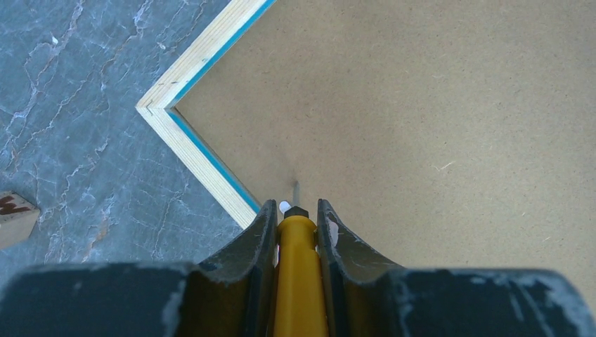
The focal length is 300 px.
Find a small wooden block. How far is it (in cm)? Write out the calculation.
Pixel: (19, 213)
Edges: (20, 196), (20, 241)
Apparent size = 241 − 196 = 45 px
Actual size ≈ 3.6 cm
Depth = focal length × actual size ÷ apparent size = 300 × 3.6 ÷ 45 = 24.0 cm
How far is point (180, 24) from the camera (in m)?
0.20
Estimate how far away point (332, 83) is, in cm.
18.3
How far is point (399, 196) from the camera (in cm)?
19.1
